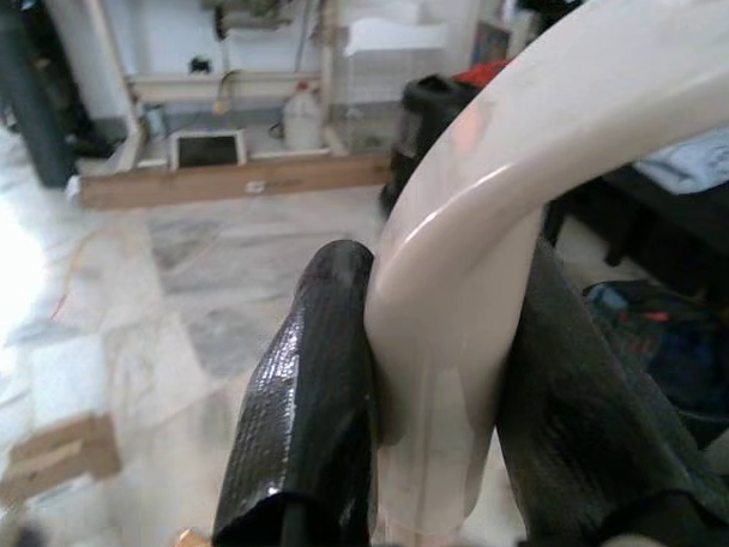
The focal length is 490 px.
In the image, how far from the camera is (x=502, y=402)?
0.07m

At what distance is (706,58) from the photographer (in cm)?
6.8

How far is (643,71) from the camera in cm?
7.5

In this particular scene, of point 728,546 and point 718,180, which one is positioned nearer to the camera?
point 728,546

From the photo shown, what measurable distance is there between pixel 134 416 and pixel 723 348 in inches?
41.44

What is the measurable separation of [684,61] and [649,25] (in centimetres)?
1.1

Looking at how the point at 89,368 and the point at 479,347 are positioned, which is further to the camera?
the point at 89,368

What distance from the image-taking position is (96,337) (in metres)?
1.08

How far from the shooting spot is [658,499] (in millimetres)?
88

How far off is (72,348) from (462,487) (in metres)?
1.17

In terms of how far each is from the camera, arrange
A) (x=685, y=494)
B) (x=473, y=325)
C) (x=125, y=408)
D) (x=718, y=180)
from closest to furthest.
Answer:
(x=473, y=325) < (x=685, y=494) < (x=718, y=180) < (x=125, y=408)

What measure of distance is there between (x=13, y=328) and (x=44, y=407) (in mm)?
277

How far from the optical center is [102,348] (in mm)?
1054

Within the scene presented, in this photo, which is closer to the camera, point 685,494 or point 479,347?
point 479,347

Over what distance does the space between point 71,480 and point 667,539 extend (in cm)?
92.4

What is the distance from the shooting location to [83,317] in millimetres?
1129

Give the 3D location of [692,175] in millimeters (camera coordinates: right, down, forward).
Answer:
(541, -161, 781)

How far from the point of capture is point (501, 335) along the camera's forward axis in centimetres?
6.4

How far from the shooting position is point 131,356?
40.74 inches

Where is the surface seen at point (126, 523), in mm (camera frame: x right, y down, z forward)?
(-379, 398, 772)

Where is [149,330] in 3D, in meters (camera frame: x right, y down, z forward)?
(-0.489, 0.129, 1.101)

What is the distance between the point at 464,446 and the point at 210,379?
0.99 m

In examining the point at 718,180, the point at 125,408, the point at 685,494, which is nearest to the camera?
the point at 685,494
